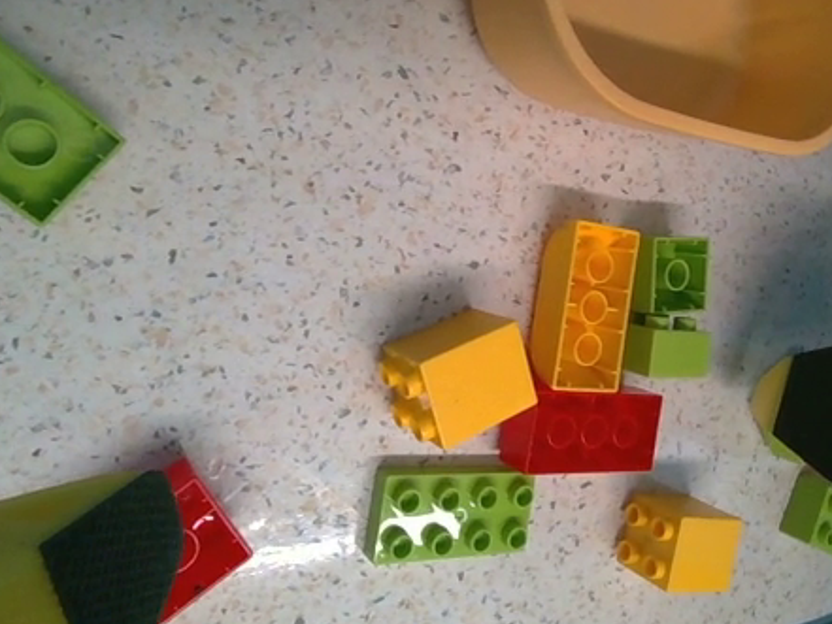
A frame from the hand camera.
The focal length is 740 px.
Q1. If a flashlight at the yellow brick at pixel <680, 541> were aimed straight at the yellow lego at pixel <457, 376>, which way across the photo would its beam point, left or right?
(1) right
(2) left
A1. 2

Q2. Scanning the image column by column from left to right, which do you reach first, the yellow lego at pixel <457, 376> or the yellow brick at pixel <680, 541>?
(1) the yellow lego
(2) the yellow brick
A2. 1

